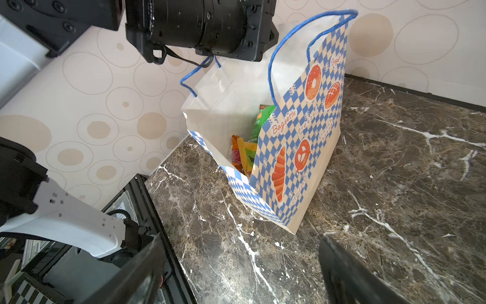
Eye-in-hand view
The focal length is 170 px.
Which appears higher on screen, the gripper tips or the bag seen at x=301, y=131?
the bag seen at x=301, y=131

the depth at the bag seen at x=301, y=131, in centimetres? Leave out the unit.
26.8

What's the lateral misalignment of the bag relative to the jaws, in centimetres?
right: 9.5

